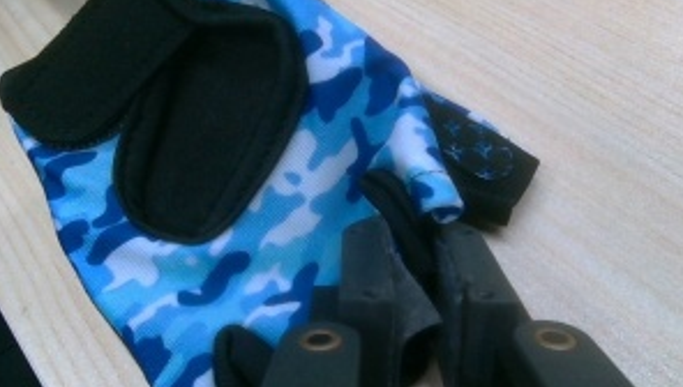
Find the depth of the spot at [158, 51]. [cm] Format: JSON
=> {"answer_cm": 9.9}
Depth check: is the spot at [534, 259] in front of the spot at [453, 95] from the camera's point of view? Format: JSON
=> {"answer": true}
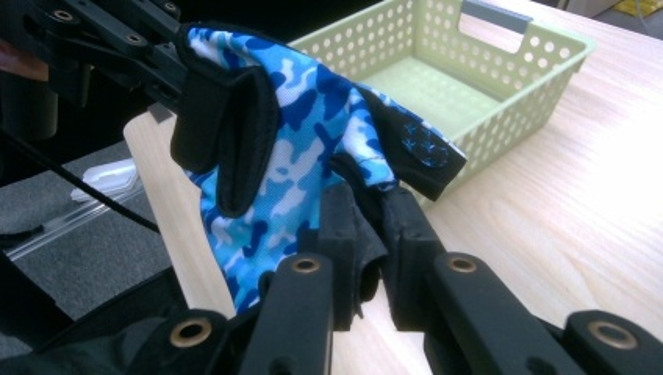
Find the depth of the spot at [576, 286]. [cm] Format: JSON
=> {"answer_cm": 23.9}
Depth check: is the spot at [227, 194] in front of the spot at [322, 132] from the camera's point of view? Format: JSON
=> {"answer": false}
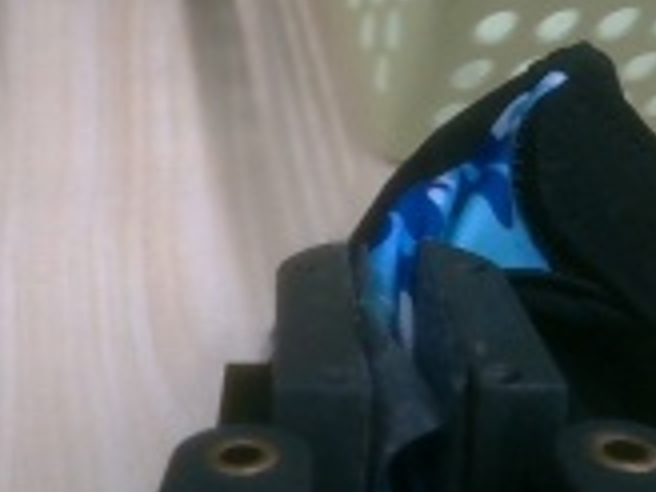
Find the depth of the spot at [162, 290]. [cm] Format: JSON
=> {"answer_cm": 20.3}
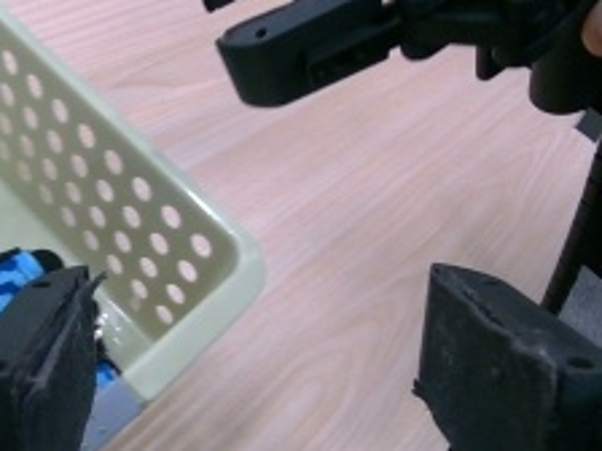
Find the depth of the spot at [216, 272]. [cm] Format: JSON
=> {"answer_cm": 19.7}
